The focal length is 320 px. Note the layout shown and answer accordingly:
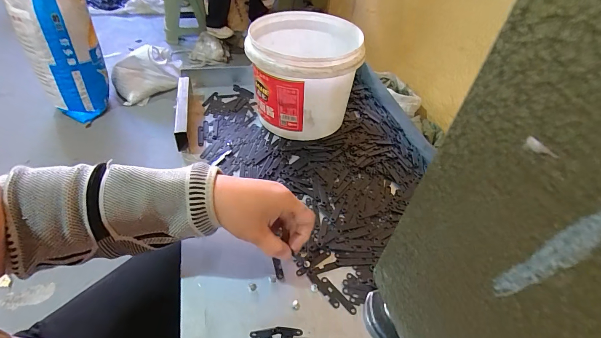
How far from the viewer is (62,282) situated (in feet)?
3.473

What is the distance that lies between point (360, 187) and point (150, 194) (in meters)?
0.296

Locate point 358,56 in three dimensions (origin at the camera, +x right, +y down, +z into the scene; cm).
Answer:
(8.6, -16.8, 46.7)

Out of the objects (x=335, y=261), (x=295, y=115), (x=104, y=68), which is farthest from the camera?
(x=104, y=68)

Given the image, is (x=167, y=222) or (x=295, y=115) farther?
(x=295, y=115)

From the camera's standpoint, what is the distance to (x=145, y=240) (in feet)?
1.099

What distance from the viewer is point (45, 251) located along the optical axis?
0.301 m

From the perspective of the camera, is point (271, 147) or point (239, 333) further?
point (271, 147)

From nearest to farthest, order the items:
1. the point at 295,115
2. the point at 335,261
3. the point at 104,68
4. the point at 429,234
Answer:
1. the point at 429,234
2. the point at 335,261
3. the point at 295,115
4. the point at 104,68

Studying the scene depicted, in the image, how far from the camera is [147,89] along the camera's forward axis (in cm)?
194.3

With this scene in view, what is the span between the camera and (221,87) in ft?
2.142

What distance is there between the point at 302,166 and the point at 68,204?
0.304 meters

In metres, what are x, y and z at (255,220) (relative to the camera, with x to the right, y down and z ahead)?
(-0.046, 0.052, 0.320)

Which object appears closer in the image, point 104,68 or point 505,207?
point 505,207

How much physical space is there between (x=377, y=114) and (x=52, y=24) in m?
1.578

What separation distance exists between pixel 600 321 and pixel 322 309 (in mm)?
331

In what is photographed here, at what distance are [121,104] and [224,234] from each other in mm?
1792

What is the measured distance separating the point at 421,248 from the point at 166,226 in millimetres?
292

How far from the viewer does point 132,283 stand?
0.537m

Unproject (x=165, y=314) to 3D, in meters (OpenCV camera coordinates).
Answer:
(-0.231, 0.249, 0.546)

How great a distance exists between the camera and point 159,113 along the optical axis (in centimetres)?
185.1

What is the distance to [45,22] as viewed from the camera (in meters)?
1.385

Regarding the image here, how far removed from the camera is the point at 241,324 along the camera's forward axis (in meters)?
0.332
